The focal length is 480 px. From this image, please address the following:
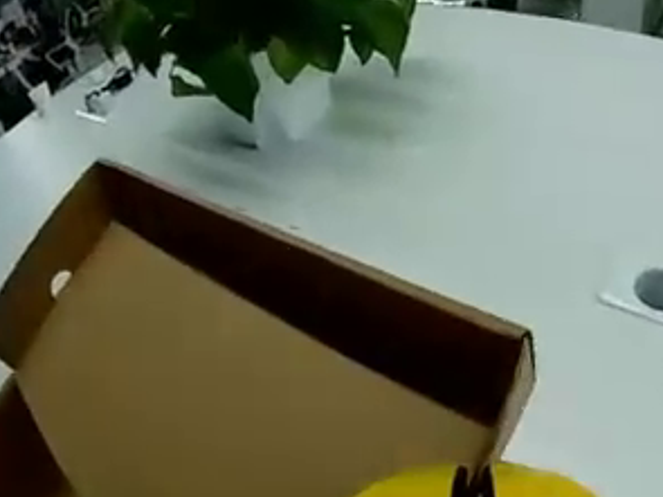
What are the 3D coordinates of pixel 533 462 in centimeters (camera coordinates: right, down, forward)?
(10.9, 12.3, 23.2)

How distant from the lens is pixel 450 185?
43.2cm

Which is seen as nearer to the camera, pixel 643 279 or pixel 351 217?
pixel 643 279

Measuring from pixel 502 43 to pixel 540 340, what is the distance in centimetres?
56.1

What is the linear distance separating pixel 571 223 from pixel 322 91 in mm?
348

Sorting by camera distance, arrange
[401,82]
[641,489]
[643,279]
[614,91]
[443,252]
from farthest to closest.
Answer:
[401,82]
[614,91]
[443,252]
[643,279]
[641,489]

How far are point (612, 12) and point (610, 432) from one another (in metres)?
2.933

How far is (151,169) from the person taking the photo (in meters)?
0.632

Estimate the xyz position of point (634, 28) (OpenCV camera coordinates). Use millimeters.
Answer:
(1714, -1372, 2187)

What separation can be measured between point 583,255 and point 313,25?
1.092 ft

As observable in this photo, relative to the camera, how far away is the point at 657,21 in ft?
7.332

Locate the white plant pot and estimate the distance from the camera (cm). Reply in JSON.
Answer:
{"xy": [293, 102], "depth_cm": 54.1}

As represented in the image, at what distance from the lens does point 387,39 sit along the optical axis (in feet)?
1.485

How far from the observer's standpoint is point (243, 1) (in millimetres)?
410

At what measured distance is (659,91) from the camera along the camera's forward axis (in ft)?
1.577

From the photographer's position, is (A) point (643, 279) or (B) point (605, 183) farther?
(B) point (605, 183)

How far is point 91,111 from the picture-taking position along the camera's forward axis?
0.980 m

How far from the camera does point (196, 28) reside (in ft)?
1.373
